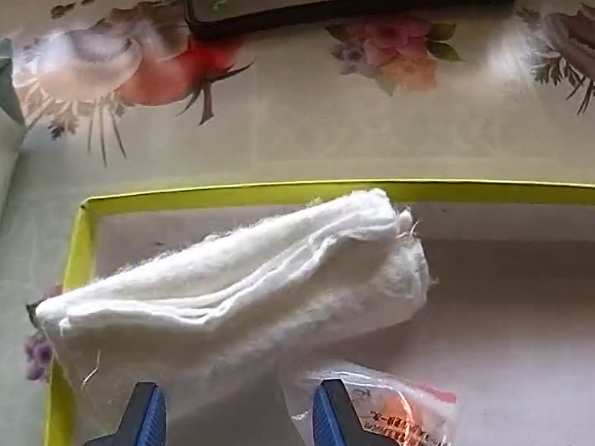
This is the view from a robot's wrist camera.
To slide the white cloth near (202, 318) away from the centre of the photo, which side of it should you push on, left or right?
Answer:
right
Which way should the white cloth near (202, 318) be pushed to move it toward the nearest side edge of the photo, left or right?
Answer:
left
